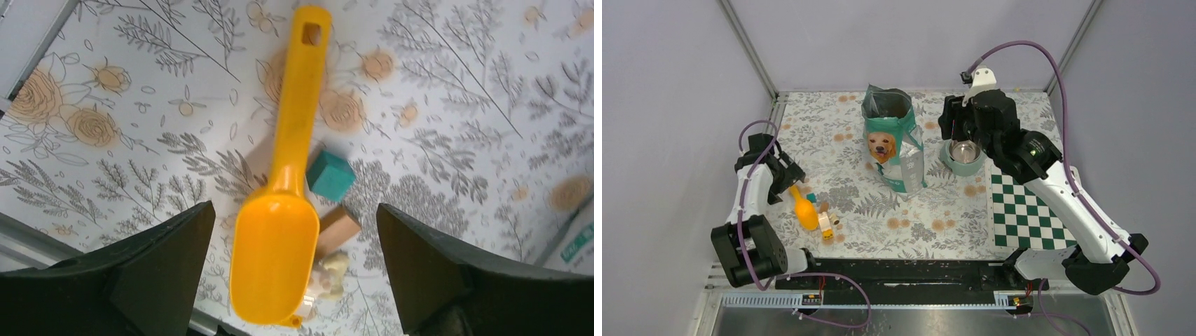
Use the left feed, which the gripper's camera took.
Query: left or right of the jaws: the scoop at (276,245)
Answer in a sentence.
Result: Measured against the claw, the scoop at (276,245) lies left.
